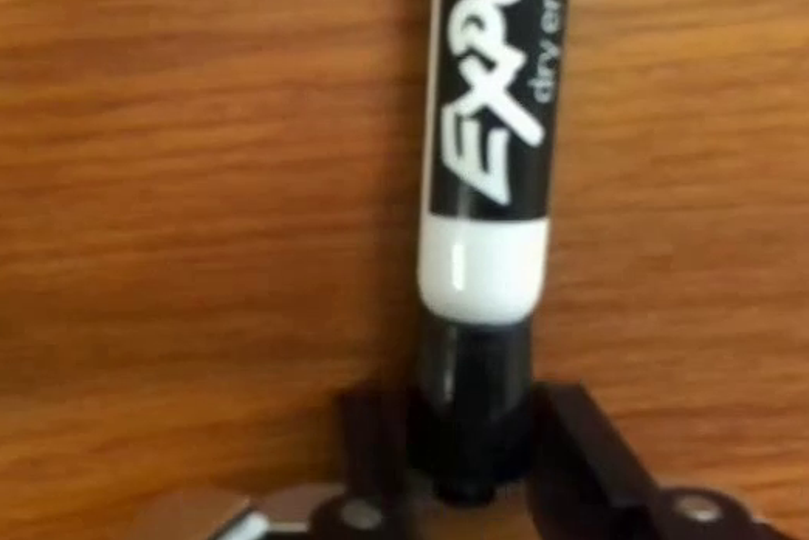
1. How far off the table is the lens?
~17.3 centimetres
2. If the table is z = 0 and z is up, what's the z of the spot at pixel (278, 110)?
~0.0 centimetres
